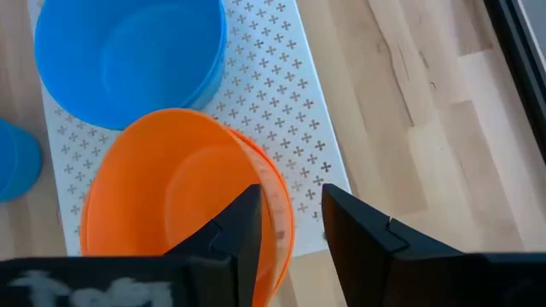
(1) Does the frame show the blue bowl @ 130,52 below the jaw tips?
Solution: No.
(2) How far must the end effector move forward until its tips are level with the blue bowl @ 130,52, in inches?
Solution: 5.0 in.
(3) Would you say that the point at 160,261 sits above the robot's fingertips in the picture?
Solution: No.
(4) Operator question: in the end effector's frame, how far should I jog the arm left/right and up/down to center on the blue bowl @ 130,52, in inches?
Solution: 4.7 in left, then 2.1 in up.
